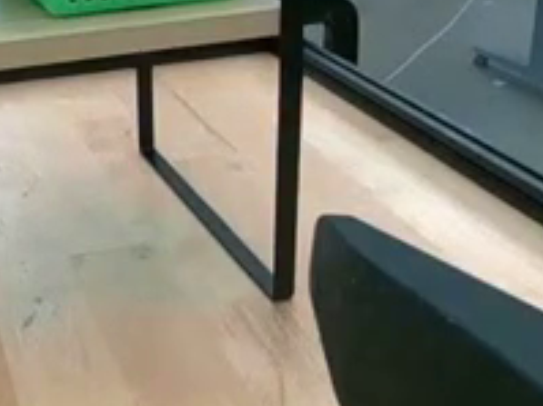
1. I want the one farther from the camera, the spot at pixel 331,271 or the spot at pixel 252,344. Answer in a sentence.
Comparing the spot at pixel 331,271 with the spot at pixel 252,344, the object at greater depth is the spot at pixel 252,344.
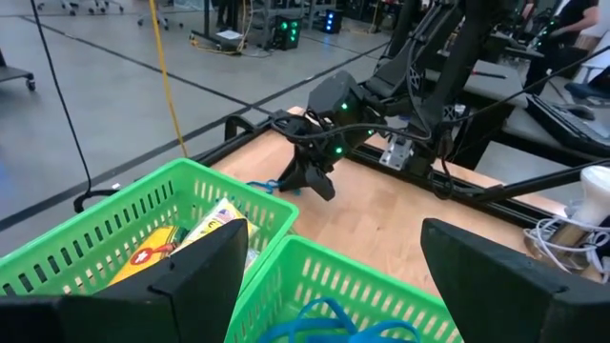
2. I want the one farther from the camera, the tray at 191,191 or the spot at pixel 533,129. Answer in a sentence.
Comparing the tray at 191,191 with the spot at pixel 533,129, the object at greater depth is the spot at pixel 533,129.
